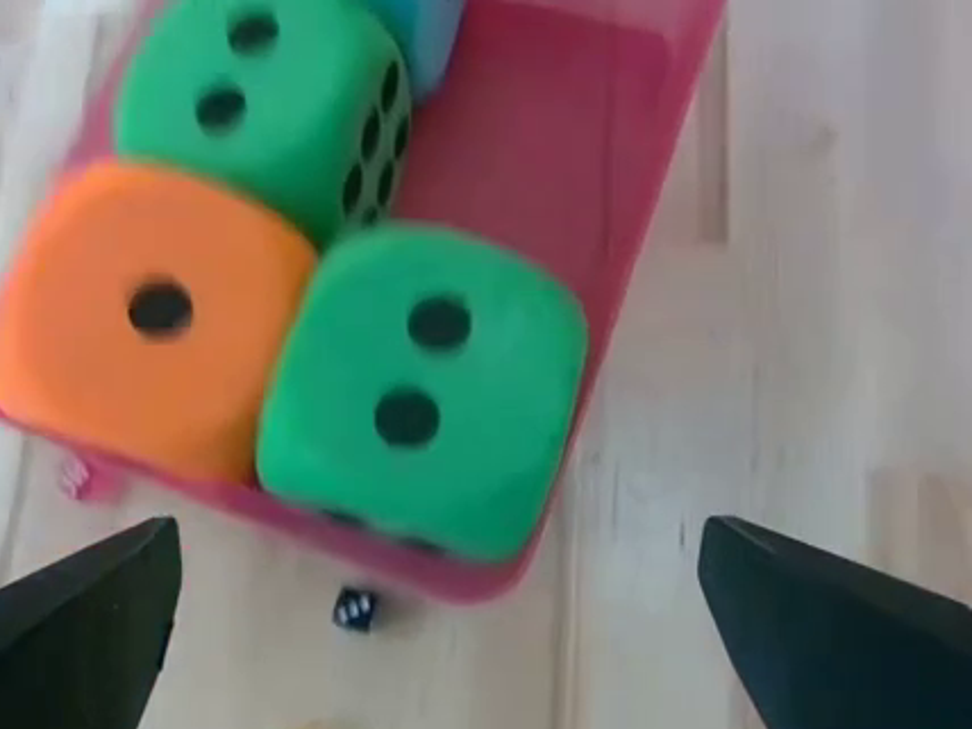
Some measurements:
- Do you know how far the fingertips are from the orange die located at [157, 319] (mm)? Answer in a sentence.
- The separation between the fingertips and the orange die located at [157, 319] measures 125 mm.
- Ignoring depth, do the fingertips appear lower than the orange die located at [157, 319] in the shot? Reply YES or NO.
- YES.
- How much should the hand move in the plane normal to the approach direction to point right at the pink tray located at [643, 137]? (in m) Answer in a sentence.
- In the tool frame, pointing the fingers straight at the pink tray located at [643, 137] calls for a shift of 0.093 m right and 0.060 m up.
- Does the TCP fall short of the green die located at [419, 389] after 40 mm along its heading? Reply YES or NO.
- YES.
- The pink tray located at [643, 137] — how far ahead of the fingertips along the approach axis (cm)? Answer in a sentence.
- The approach-axis offset between the TCP and the pink tray located at [643, 137] is 21.0 cm.
